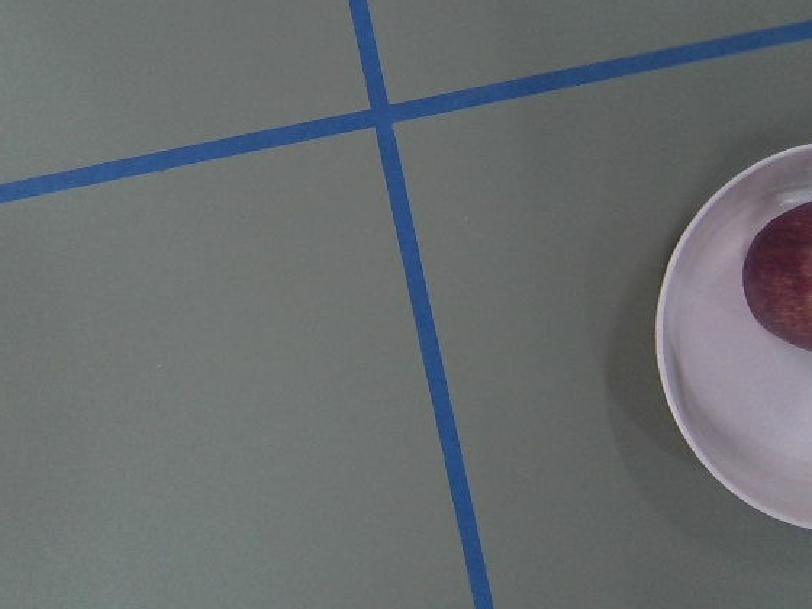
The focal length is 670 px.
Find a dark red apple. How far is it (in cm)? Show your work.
Position in the image: (788, 264)
Opposite edges: (786, 212), (786, 340)
Size in pixels = 340 - 212 = 128 px
True size ≈ 6.1 cm
Depth = focal length · true size / size in pixels = 670 · 6.1 / 128 = 31.9 cm
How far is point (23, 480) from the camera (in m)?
0.363
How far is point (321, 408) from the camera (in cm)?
36.5
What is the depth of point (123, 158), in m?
0.366
